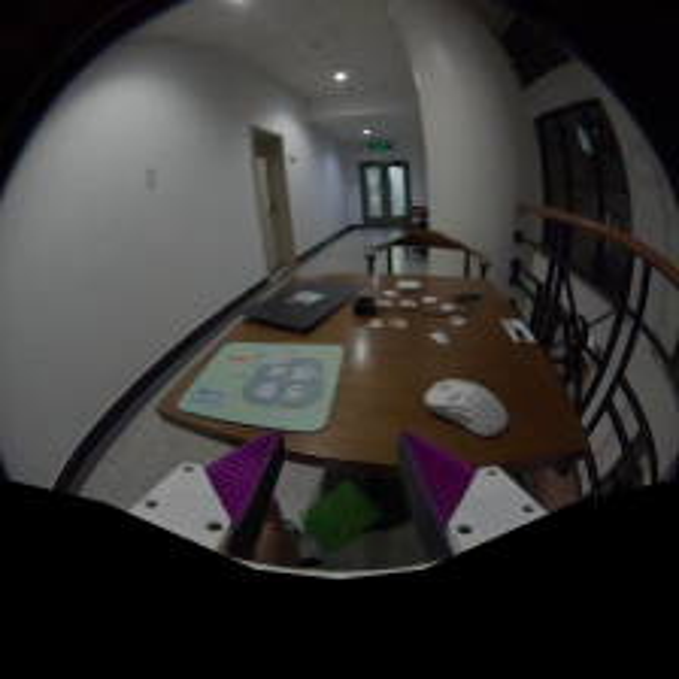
the point at (386, 474) compared to the point at (471, 168), nearer: point at (386, 474)
the point at (344, 380) → the point at (262, 428) length (cm): 15.2
distance between the point at (307, 247) and the point at (380, 286) (cm): 402.9
the point at (386, 474)–the point at (404, 177) distance (cm): 732.4
the point at (344, 380) z-depth (cm): 42.5
depth at the point at (307, 247) (cm): 448.2
